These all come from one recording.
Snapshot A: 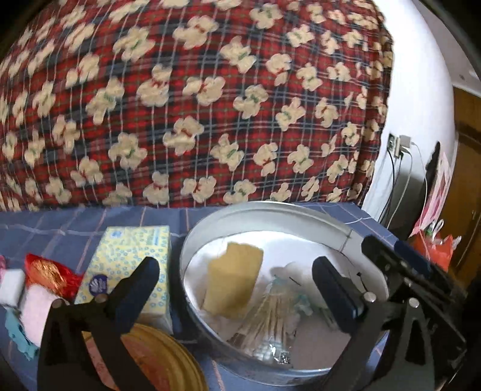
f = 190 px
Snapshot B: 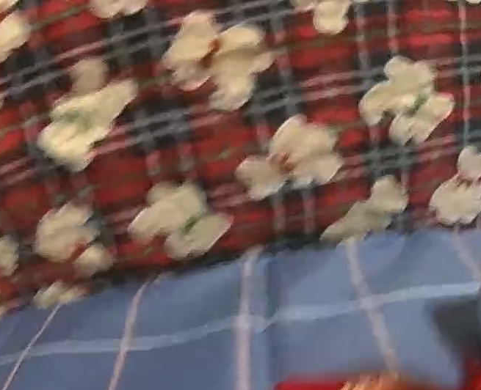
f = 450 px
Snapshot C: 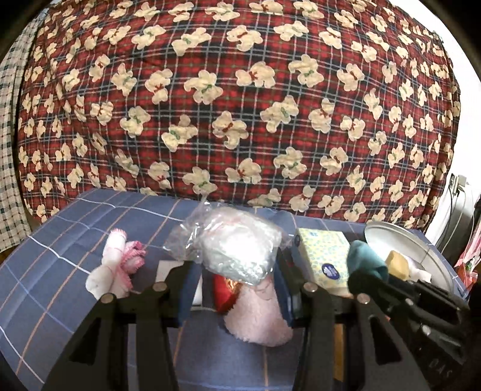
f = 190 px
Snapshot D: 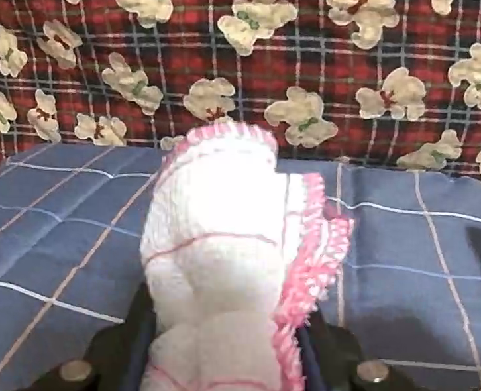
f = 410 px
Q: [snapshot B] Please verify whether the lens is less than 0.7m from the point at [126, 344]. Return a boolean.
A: True
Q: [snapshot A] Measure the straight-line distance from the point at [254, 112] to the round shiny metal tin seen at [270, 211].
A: 0.202m.
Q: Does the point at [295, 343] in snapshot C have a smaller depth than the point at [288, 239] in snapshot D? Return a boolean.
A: False
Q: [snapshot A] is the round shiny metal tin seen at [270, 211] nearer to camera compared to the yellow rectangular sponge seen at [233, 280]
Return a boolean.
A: False
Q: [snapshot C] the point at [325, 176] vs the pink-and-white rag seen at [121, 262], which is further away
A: The point at [325, 176].
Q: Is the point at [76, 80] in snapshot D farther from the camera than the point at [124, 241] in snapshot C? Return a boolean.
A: True
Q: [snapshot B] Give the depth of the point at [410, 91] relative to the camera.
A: 0.330m.
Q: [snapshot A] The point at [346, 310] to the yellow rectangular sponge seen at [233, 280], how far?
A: 0.105m.
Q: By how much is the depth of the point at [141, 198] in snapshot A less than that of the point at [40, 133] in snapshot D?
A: 0.159m.
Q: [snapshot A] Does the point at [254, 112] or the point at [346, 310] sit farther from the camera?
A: The point at [254, 112].
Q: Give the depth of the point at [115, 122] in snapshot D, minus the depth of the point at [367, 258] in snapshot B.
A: 0.130m.
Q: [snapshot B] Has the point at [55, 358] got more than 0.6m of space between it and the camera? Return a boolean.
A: False
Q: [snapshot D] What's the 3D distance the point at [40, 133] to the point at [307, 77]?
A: 0.368m.
